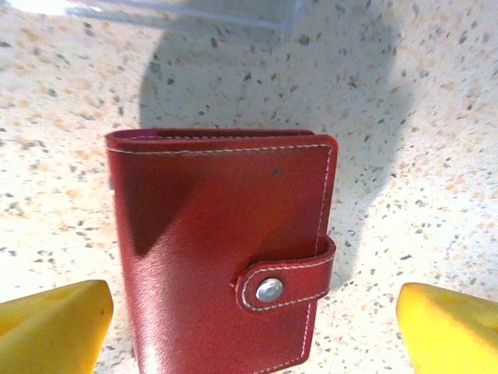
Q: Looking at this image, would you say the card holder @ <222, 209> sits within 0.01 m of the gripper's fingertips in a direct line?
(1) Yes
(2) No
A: (2)
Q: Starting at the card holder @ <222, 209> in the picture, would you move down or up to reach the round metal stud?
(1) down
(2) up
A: (1)
